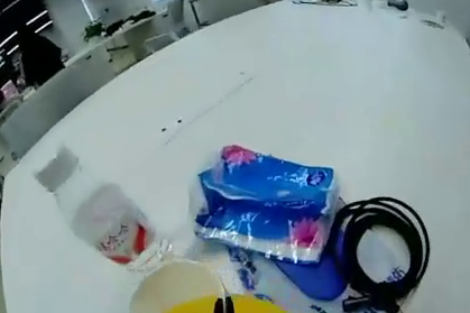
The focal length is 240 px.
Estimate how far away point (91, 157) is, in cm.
44.9
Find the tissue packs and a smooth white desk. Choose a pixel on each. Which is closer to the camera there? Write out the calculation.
Tissue packs: at (265, 202), depth ≈ 22.1 cm
Smooth white desk: at (363, 93), depth ≈ 35.7 cm
Depths: 22.1 < 35.7
Closer: tissue packs
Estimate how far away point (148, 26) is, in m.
2.530
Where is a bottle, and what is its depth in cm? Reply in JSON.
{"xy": [100, 214], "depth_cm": 15.6}
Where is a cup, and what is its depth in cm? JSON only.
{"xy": [173, 293], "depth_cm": 13.5}
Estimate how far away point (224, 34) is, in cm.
76.8
